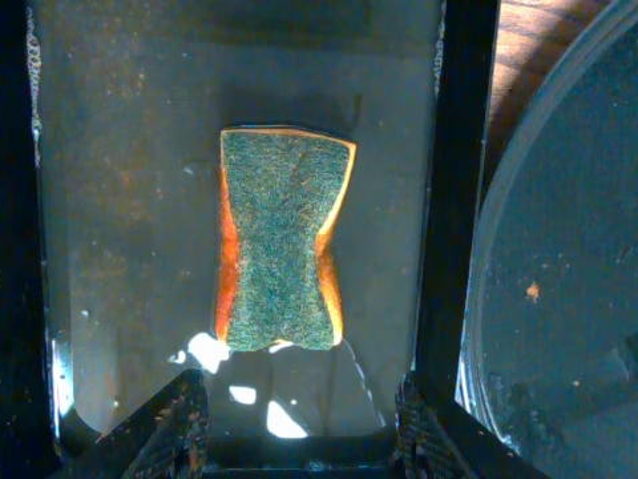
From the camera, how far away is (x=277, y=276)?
6.67 inches

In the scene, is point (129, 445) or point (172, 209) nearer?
point (129, 445)

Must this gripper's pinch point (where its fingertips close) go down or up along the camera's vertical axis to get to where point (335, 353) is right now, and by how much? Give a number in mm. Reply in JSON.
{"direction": "down", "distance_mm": 21}

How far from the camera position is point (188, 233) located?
0.632 ft

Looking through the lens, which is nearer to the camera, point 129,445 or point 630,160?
point 129,445

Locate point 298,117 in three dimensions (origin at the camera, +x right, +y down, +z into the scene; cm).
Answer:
(-0.9, -5.3, 19.0)

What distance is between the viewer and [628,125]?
8.16 inches

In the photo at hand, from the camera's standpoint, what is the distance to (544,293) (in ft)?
0.714

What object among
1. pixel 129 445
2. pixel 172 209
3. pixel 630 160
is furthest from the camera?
pixel 630 160

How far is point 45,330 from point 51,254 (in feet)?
0.115

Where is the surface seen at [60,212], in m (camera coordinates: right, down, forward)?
(-0.113, -0.012, 0.184)

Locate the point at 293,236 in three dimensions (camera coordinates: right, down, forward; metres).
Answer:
(-0.010, -0.001, 0.167)

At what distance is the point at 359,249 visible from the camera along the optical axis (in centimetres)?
20.3

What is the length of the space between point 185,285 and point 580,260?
0.630 ft

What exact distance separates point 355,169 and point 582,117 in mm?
108

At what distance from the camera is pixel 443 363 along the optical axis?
192 millimetres

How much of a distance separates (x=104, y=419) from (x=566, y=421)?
0.237 meters

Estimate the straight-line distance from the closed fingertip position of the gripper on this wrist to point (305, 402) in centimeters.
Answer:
12.7

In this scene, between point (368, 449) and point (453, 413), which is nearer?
point (453, 413)

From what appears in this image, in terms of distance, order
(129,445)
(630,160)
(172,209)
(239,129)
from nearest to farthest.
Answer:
(129,445) → (239,129) → (172,209) → (630,160)

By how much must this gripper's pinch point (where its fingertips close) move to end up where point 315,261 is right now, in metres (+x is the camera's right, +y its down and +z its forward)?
(0.003, -0.025, 0.075)

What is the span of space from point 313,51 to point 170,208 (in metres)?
0.092

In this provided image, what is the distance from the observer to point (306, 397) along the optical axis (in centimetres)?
21.3

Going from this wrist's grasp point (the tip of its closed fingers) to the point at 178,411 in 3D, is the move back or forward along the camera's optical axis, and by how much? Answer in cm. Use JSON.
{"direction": "back", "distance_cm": 2.0}

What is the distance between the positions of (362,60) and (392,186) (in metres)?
0.057

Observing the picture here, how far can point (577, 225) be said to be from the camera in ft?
0.700

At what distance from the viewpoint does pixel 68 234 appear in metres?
0.186
